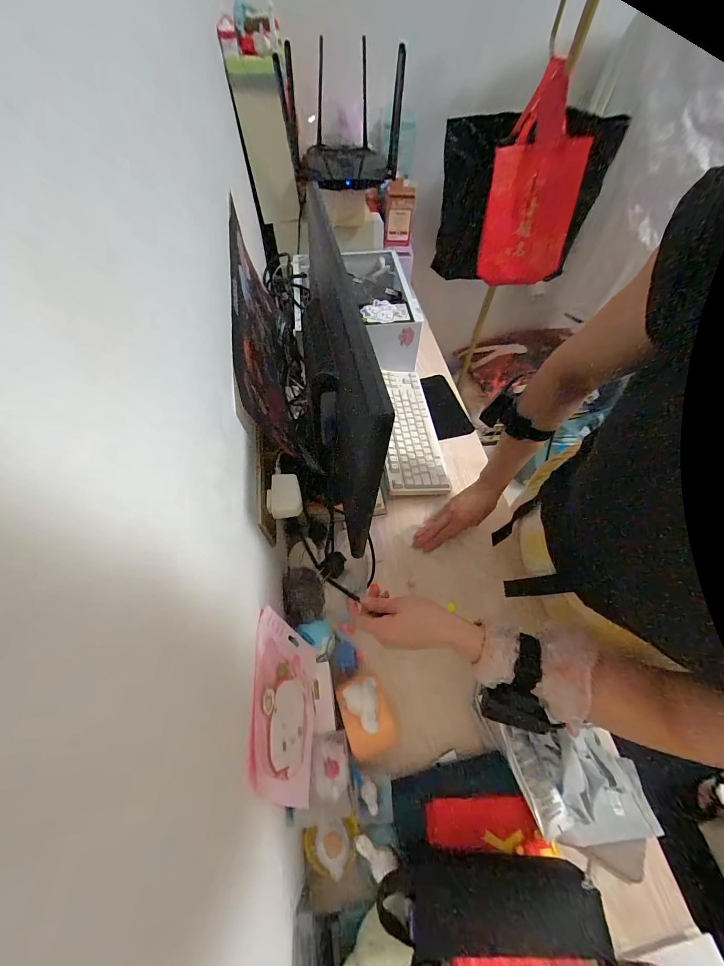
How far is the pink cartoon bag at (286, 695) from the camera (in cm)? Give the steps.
Edge pixels: (287, 624), (275, 805)
Actual size ≈ 20.5 cm
Size in the image = √((287 − 275)² + (805 − 624)²) = 181 px
Focal length ≈ 350 px
Depth = focal length × actual size ÷ size in the image = 350 × 20.5 ÷ 181 = 39.6 cm
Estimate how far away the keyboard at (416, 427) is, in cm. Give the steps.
Edge pixels: (414, 372), (417, 497)
Actual size ≈ 28.3 cm
Size in the image = √((417 − 414)² + (497 − 372)²) = 125 px
Depth = focal length × actual size ÷ size in the image = 350 × 28.3 ÷ 125 = 79.2 cm
